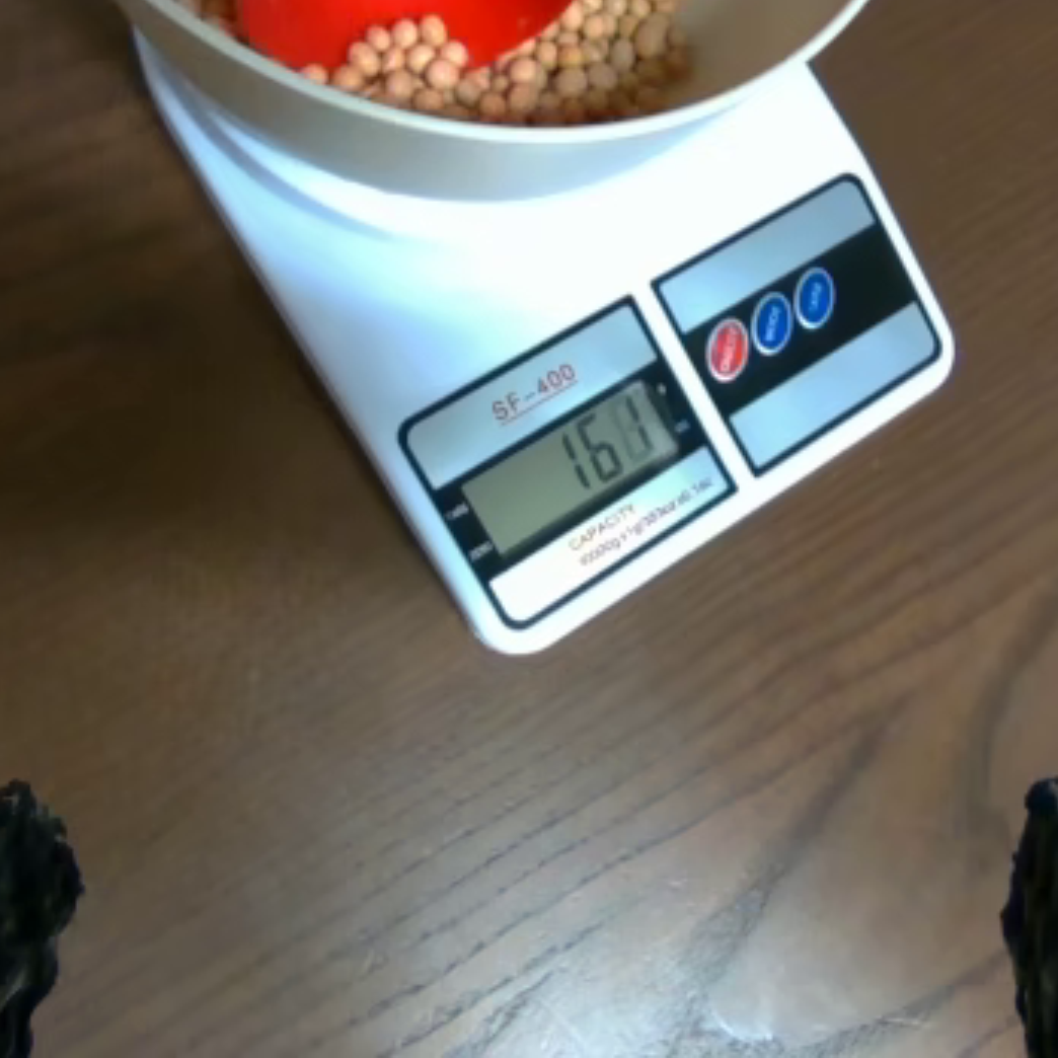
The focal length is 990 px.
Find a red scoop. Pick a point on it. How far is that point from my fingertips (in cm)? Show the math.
Where the fingertips would meet: pixel (536, 862), depth ≈ 9.5 cm
Red scoop: pixel (497, 13), depth ≈ 21.2 cm
Ahead = object depth - fingertip depth = 21.2 - 9.5 = 11.7 cm
Right of the fingertips ≈ -1.0 cm
Down from the fingertips ≈ -14.1 cm
Distance = √(ahead² + right² + down²) = √(11.7² + (-1.0)² + (-14.1)²) = 18.3 cm
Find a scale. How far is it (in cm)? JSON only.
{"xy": [606, 354], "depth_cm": 23.8}
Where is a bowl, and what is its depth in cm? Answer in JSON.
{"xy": [767, 10], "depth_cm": 18.8}
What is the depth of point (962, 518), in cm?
27.7
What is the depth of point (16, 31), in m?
0.23
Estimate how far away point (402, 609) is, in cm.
23.2
